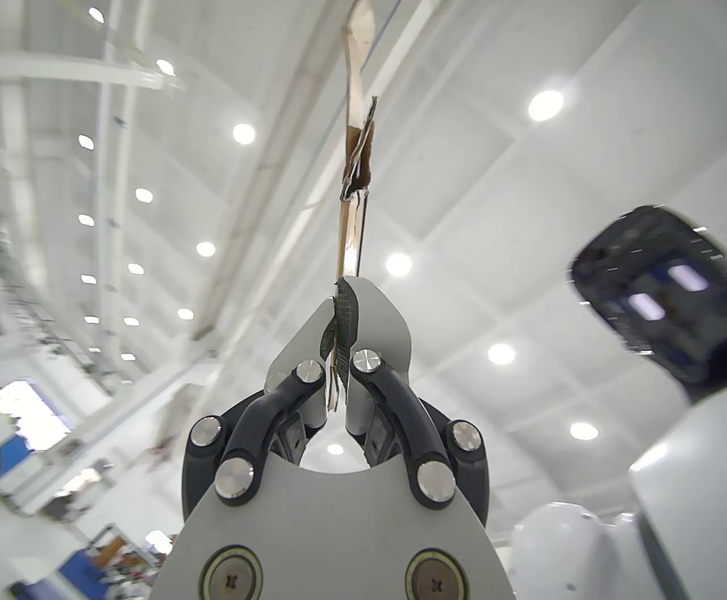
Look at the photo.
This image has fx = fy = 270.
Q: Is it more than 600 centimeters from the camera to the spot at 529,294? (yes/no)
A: no
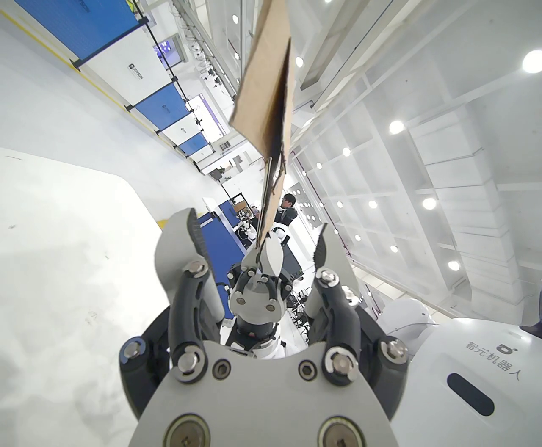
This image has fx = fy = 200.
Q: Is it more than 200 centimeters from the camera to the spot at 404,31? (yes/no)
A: yes
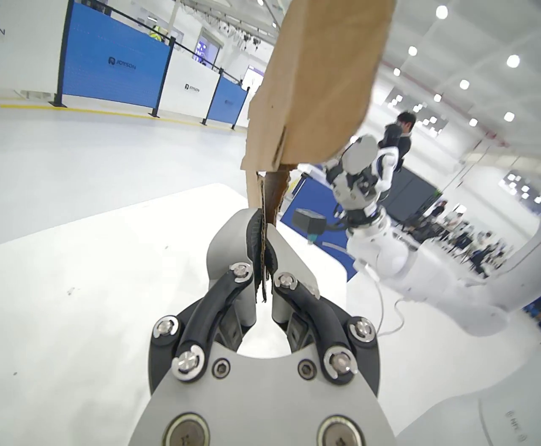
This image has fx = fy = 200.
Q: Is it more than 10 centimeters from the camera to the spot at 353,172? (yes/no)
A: yes
